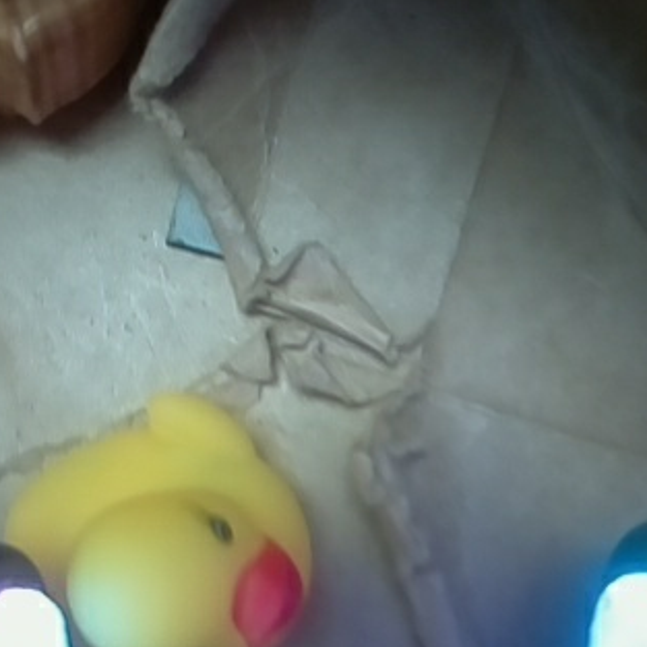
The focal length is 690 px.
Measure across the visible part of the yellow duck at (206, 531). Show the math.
Actual span ≈ 2.6 cm
Endpoints: (70, 621), (281, 483)
Apparent span = √((281 − 70)² + (621 − 483)²) = 252 px
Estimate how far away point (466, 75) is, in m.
0.094
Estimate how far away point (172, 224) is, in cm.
9.4
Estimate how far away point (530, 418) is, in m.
0.089
